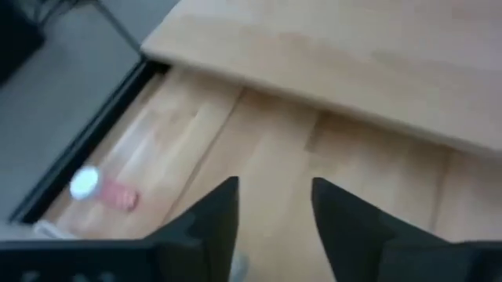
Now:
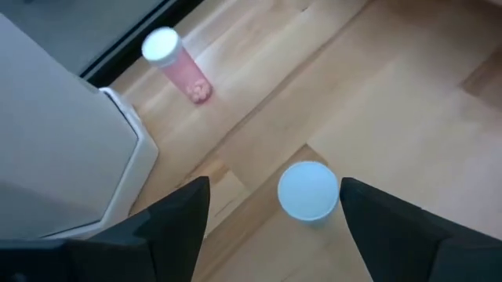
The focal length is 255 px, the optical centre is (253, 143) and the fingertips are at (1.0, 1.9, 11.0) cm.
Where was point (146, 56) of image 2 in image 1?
[73, 192]
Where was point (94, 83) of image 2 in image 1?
[28, 220]
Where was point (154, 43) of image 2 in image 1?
[79, 183]
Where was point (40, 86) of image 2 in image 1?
out of view
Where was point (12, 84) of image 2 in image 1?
out of view
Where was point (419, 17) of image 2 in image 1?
[270, 107]
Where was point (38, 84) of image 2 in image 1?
out of view
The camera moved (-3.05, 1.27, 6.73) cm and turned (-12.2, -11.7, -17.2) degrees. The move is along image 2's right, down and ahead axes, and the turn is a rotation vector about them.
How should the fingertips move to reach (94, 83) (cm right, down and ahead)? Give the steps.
Same point in image 1: (28, 220)
Lens distortion: small, but the shift is too small to rely on once the turn is undone
Estimated depth ≈ 24.2 cm
Right of the camera ≈ -15.3 cm
Down from the camera ≈ -5.8 cm
Offset = (right, down, depth) − fingertips = (-15.3, -5.8, 24.2) − (1.0, 1.9, 11.0) = (-16.3, -7.7, 13.2) cm
Would the fingertips close on that exact spot? no
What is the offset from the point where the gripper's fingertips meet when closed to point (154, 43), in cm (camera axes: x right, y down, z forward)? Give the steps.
Same point in image 1: (79, 183)
Lens distortion: small
Without the rotation = (79, 183) rotated by (12.2, 11.7, 17.2) degrees = (149, 87)
Disparity in y = 87 − 43 = 44 px
Pixels from centre = 87 − 143 = -56 px
Depth = (focal length × move down − pixels from centre × move ahead) ÷ disparity = (255 × 1.27 − (-56) × 6.73) ÷ 44 = (323.85 − (-376.88)) ÷ 44 = 700.73 ÷ 44 = 15.9 cm
Right of the camera = (x − centre x) × depth ÷ focal length = (154 − 253) × 15.9 ÷ 255 = -6.2 cm
Down from the camera = (y − centre y) × depth ÷ focal length = (43 − 143) × 15.9 ÷ 255 = -6.2 cm
Offset = (right, down, depth) − fingertips = (-6.2, -6.2, 15.9) − (1.0, 1.9, 11.0) = (-7.2, -8.1, 4.9) cm
Would the fingertips close on that exact spot? no
